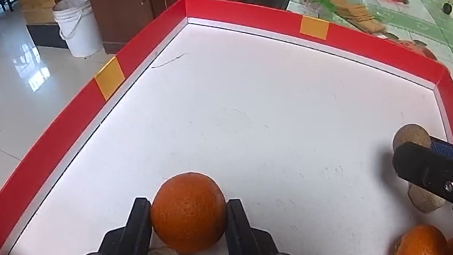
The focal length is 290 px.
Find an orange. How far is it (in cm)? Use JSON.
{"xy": [189, 207], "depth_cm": 9.9}
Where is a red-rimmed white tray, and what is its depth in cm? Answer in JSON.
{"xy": [288, 108], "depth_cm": 18.1}
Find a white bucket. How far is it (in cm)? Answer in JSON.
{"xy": [73, 14], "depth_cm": 154.8}
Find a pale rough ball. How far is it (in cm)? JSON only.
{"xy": [410, 133], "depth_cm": 11.7}
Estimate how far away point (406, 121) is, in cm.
16.6
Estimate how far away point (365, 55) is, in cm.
20.8
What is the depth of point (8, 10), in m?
3.05
